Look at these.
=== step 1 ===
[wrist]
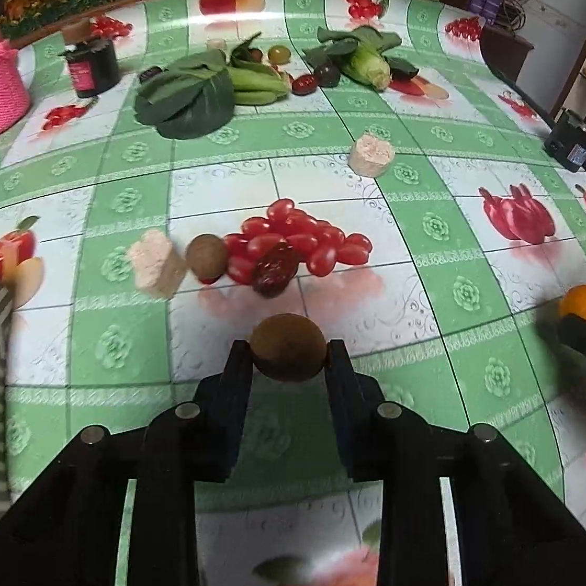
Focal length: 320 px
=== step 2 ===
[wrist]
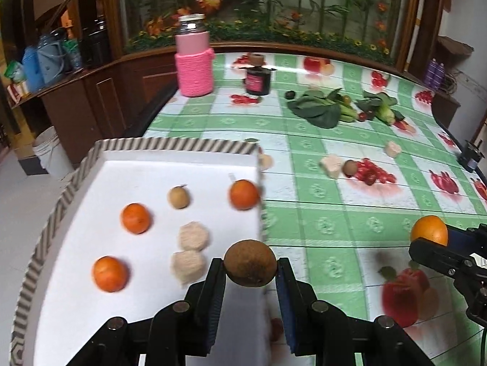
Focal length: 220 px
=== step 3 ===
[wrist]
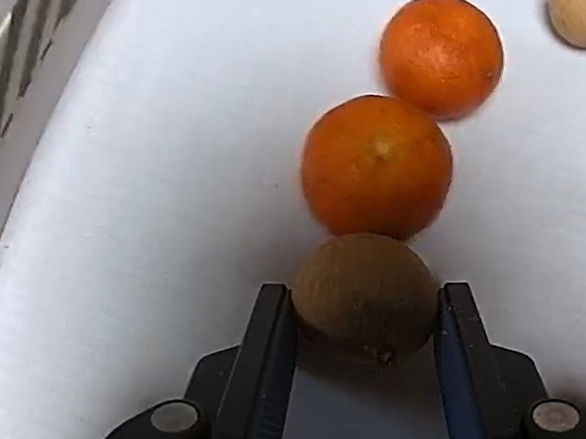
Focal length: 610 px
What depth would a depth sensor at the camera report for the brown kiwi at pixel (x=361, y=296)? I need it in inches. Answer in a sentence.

The picture puts the brown kiwi at pixel (x=361, y=296) at a depth of 4.3 in.

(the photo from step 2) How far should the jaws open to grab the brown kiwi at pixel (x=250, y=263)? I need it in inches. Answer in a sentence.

The width of the brown kiwi at pixel (x=250, y=263) is 1.1 in.

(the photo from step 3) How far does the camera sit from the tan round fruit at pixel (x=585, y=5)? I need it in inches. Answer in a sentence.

The distance from the camera to the tan round fruit at pixel (x=585, y=5) comes out to 6.3 in.

